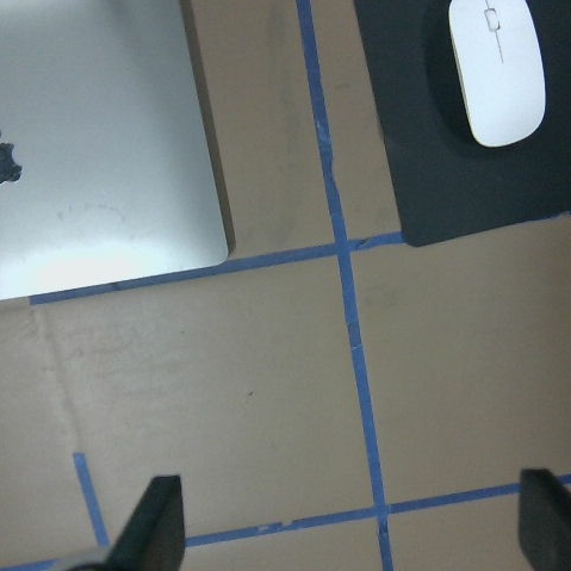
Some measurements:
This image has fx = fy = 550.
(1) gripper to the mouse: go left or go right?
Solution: right
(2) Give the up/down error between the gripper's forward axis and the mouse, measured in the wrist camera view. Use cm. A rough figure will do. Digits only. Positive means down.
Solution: -20
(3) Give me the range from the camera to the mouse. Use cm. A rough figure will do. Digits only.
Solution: 39
